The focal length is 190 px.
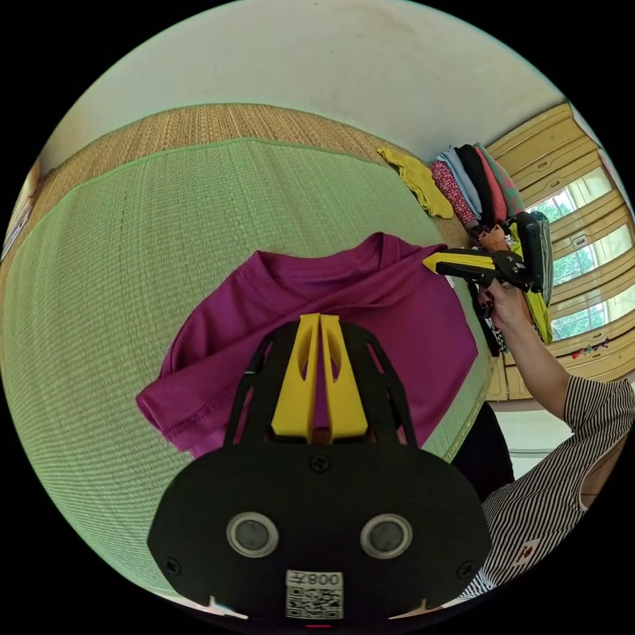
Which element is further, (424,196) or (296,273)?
(424,196)

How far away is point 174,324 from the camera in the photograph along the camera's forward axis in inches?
6.59

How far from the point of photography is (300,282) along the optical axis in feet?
0.73

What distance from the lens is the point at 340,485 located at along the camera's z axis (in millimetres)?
42

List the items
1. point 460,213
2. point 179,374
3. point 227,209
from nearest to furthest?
point 179,374
point 227,209
point 460,213

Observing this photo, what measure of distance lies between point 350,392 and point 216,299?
0.17 meters

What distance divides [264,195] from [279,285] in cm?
16.7

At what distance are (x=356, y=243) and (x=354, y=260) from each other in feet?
0.21

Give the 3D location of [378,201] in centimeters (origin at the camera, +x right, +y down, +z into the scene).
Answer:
(14.2, -29.6, 38.3)

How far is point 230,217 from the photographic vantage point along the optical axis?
21.7cm

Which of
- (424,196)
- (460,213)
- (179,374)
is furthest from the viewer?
(460,213)

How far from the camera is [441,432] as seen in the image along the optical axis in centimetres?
30.2

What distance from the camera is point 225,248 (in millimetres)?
207

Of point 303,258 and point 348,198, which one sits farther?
point 348,198

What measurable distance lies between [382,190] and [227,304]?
19.08 inches

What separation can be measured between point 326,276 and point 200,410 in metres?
0.21

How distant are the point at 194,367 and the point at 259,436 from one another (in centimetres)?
13.8

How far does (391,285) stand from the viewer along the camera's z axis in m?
0.28

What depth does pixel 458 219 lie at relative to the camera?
25.76 inches

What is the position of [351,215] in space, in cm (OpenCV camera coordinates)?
(6.1, -20.7, 32.2)

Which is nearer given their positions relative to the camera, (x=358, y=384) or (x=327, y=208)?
(x=358, y=384)

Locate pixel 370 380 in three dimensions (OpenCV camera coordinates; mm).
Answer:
(22, 25, 80)

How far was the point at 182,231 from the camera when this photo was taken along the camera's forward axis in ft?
0.61
